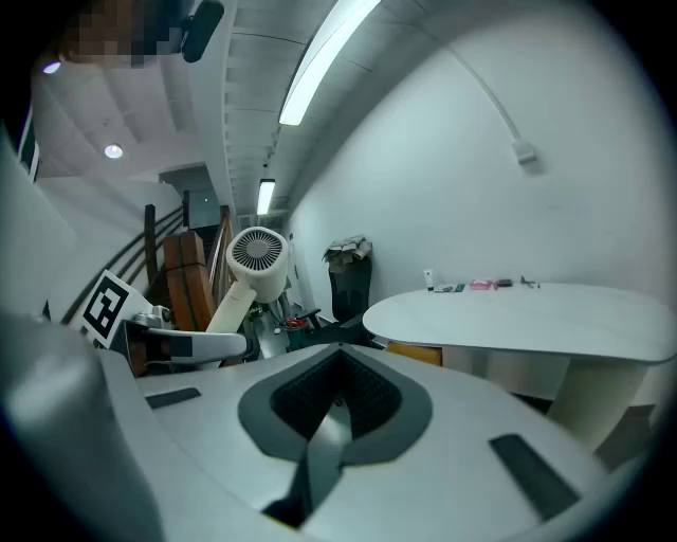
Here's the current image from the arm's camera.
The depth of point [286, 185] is 2.537 m.
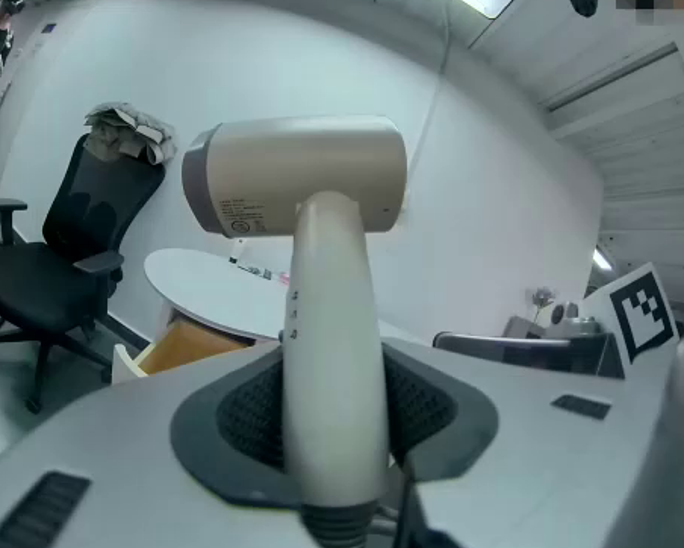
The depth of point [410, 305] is 1.166 m.
